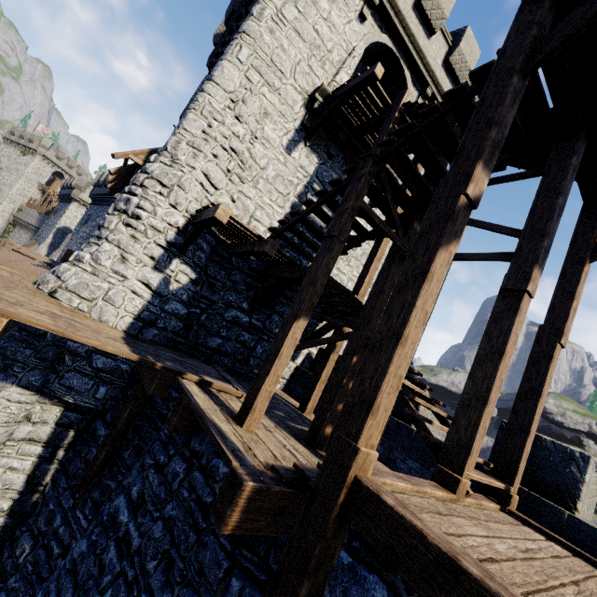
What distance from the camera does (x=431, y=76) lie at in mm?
12625

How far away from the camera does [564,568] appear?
289 cm

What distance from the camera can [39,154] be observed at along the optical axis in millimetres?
57094

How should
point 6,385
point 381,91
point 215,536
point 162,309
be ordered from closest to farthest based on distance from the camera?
point 215,536, point 6,385, point 162,309, point 381,91

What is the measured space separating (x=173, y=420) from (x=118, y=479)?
7.74ft

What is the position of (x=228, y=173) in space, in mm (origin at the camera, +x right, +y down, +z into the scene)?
(-2028, -3612, 8594)

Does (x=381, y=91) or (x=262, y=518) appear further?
(x=381, y=91)

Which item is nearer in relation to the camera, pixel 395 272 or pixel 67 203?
pixel 395 272

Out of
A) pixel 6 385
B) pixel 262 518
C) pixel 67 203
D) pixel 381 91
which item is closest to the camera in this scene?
pixel 262 518

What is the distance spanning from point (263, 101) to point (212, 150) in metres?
2.54

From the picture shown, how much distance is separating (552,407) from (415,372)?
83956mm

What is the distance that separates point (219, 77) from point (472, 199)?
8506 millimetres

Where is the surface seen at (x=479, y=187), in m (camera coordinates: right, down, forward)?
(1.82, -1.11, 3.00)

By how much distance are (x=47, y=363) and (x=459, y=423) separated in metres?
7.72

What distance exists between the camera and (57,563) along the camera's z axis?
5129mm

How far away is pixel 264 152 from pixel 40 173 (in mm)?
72930

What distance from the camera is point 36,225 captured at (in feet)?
174

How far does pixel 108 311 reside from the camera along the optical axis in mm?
6816

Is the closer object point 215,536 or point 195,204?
point 215,536

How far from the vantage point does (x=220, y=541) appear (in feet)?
11.3

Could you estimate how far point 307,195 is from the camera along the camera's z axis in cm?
1037

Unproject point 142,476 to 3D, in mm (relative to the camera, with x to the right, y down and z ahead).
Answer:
(-2582, 2937, 4934)

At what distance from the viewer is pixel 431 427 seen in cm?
767
